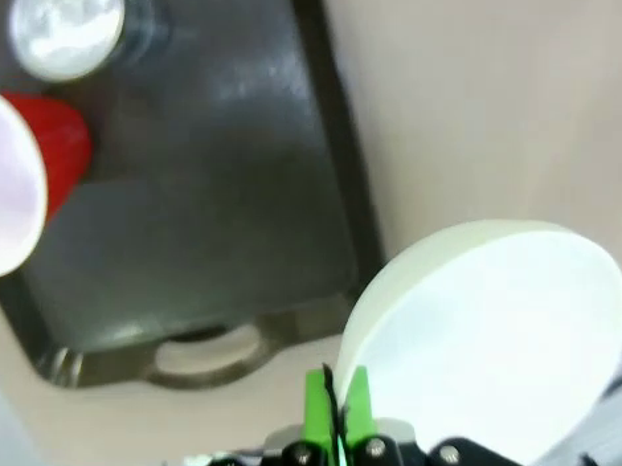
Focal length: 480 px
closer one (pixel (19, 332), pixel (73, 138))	Pixel (73, 138)
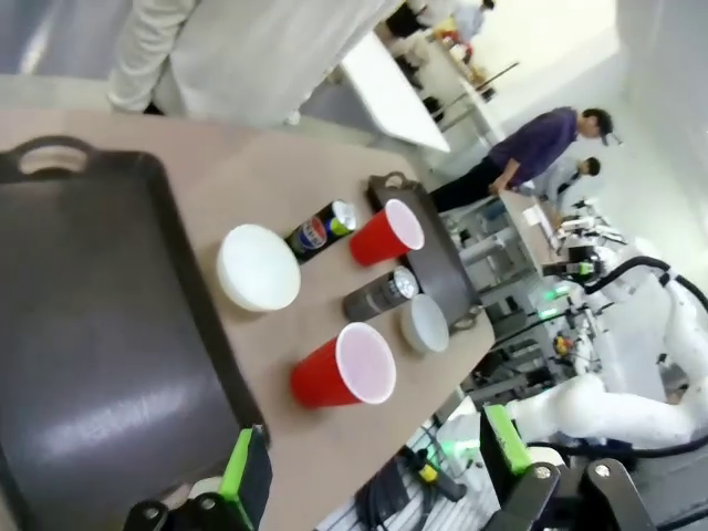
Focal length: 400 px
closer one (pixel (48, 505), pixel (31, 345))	Pixel (48, 505)
